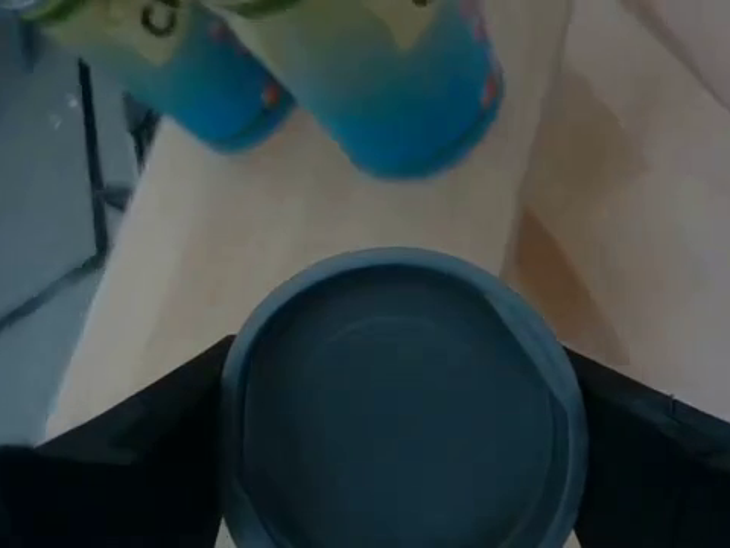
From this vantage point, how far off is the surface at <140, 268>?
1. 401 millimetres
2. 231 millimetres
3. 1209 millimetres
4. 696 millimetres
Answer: 2.
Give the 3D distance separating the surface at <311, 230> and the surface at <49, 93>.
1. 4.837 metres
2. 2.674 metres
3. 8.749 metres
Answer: 2.
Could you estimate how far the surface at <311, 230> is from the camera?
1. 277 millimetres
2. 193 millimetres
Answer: 2.
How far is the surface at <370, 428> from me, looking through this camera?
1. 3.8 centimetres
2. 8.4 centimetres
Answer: 2.
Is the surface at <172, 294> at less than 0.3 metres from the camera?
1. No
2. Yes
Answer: 2.
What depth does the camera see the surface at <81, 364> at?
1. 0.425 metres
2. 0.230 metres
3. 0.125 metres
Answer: 2.
